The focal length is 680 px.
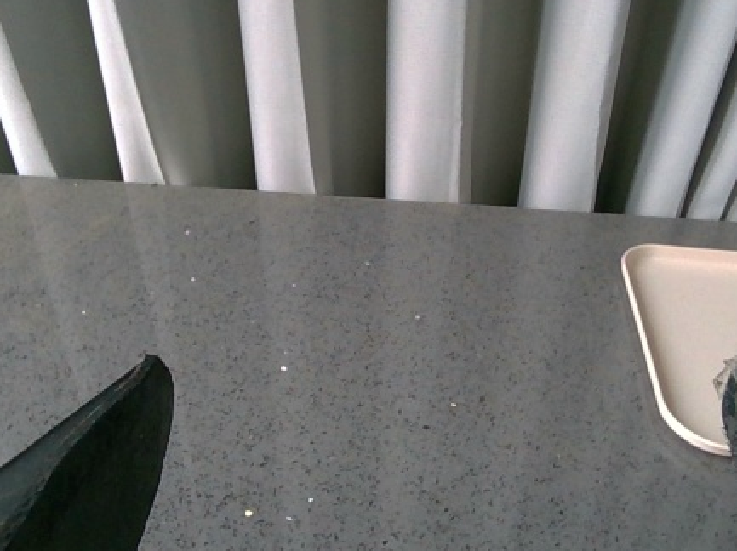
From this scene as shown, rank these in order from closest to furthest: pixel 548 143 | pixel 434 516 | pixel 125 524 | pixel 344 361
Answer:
pixel 125 524
pixel 434 516
pixel 344 361
pixel 548 143

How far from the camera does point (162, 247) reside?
584mm

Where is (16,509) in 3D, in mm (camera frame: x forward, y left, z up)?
(70, 35, -24)

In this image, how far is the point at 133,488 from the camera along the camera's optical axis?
8.9 centimetres

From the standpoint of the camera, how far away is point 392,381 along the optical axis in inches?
17.62

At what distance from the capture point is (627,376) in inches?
17.83

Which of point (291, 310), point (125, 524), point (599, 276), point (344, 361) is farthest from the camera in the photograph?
point (599, 276)

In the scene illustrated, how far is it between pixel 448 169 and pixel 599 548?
0.373 m

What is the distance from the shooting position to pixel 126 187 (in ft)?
2.227

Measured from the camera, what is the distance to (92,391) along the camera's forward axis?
17.32 inches

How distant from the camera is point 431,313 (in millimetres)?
509

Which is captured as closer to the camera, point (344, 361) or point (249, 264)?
point (344, 361)

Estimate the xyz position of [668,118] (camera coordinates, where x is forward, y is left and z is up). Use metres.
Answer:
(0.571, -0.258, 0.135)

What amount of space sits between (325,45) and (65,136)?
0.961 ft

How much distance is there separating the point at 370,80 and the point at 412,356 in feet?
0.943

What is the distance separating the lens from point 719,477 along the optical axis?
1.266 ft

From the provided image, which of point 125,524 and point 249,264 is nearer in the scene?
point 125,524

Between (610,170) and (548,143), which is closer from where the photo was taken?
(548,143)

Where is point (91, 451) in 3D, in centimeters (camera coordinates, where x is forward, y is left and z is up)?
(7.9, 3.2, -2.0)

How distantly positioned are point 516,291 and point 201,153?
345mm

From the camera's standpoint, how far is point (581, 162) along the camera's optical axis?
602mm

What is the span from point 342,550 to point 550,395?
0.170 metres

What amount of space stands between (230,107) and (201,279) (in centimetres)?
21.0
